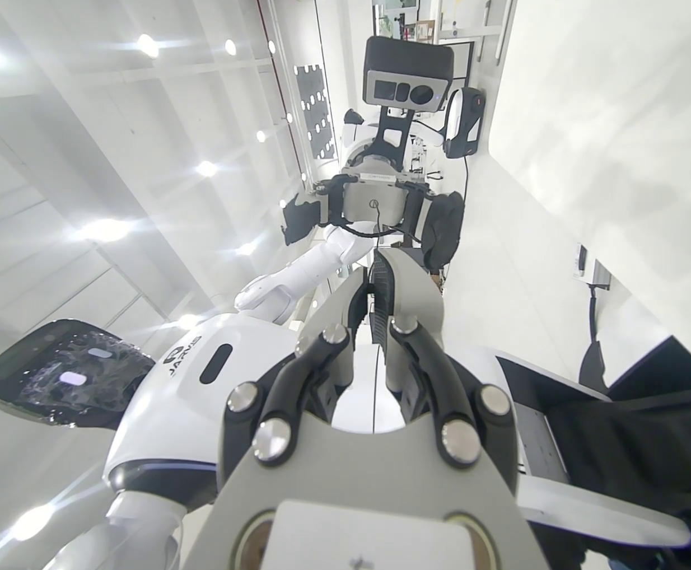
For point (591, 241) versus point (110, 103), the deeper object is point (110, 103).
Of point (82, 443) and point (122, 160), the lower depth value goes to point (82, 443).
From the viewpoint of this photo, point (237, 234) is 5.7 m away.
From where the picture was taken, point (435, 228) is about 0.2 m away.
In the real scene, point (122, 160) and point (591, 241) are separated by 5.5 m, point to point.
